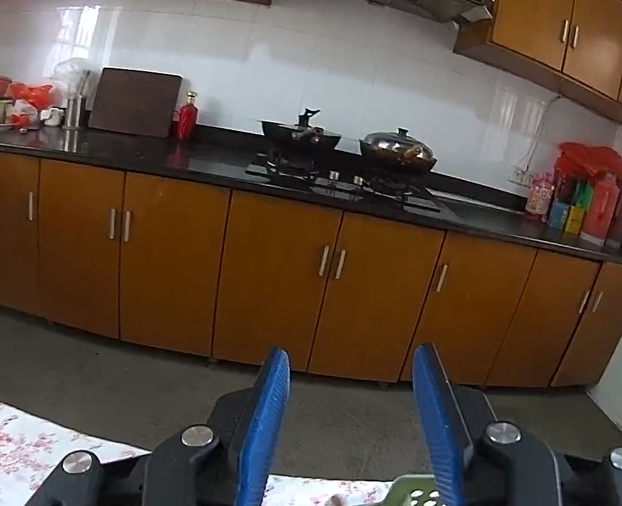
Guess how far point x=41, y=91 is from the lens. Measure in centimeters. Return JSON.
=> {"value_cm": 161.7}
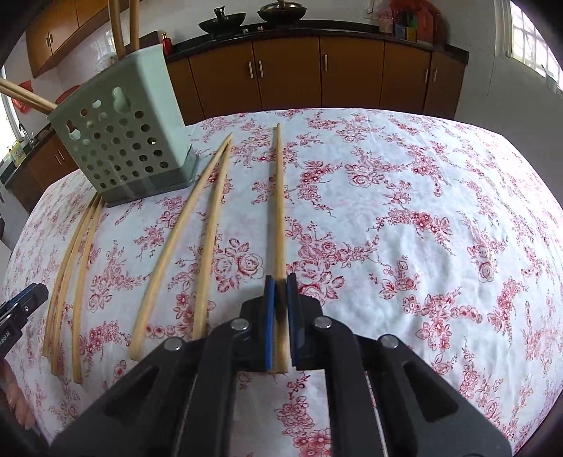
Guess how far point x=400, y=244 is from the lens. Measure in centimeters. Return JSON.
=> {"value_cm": 14.0}
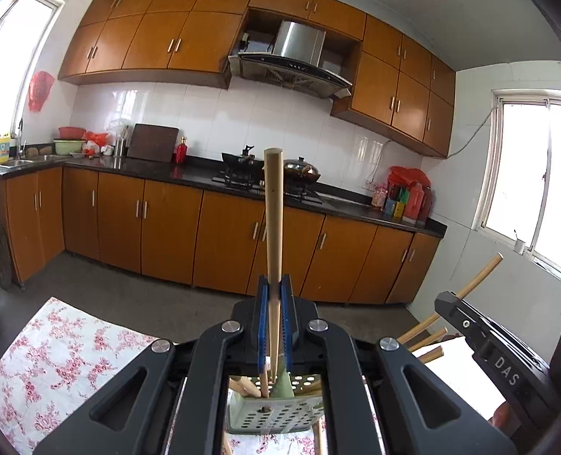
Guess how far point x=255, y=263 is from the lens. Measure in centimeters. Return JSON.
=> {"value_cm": 146.4}
